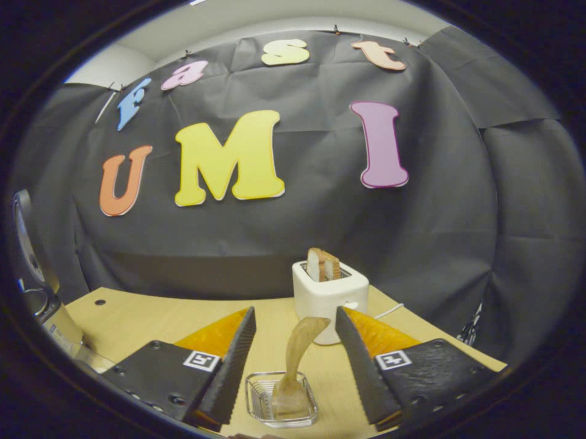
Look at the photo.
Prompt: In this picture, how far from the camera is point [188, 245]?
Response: 0.542 metres

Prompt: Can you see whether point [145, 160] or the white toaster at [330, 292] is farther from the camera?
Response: point [145, 160]

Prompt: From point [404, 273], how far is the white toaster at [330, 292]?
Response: 0.370 metres

